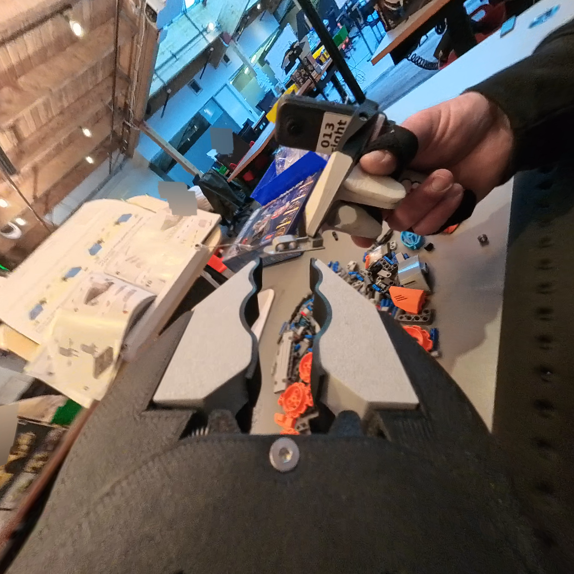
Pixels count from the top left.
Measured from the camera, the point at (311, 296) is 401 millimeters away.
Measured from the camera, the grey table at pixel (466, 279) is 242 millimeters away.
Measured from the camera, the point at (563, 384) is 145 millimeters away.
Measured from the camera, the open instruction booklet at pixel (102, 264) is 419 millimeters away.
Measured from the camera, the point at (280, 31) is 4683 millimeters away.
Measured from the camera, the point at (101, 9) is 3635 millimeters away.
